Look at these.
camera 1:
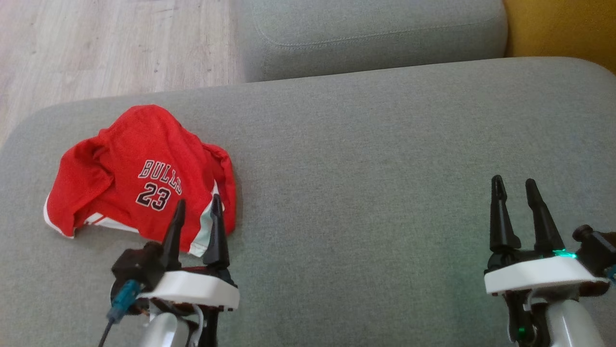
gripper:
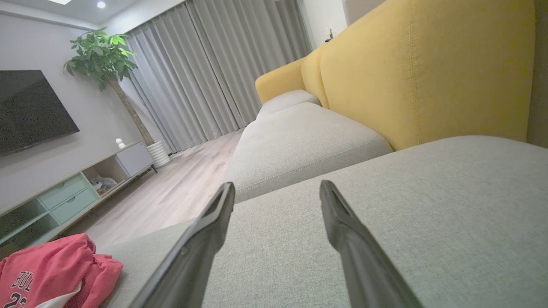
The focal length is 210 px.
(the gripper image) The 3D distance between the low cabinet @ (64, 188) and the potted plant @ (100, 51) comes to 177.7 cm.
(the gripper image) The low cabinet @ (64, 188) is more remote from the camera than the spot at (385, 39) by 127.2 cm.
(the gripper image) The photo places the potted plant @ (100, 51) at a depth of 248.4 cm.
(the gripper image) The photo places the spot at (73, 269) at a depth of 30.3 cm.
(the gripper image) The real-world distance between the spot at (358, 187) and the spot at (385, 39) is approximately 41.8 cm.
